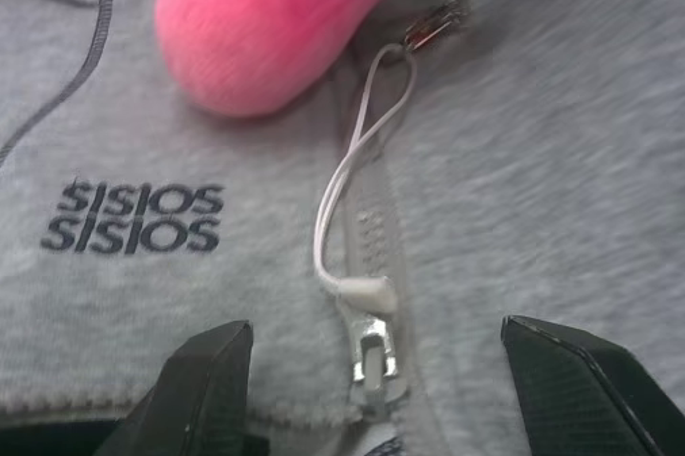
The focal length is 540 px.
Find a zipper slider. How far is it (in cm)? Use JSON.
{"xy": [378, 379], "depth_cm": 10.2}
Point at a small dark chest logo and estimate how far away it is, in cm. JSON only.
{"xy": [119, 219], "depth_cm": 12.1}
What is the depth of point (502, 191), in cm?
11.9
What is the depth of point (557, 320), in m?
0.103
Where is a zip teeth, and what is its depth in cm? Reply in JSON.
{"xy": [390, 453], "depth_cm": 9.3}
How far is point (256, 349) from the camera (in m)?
0.107
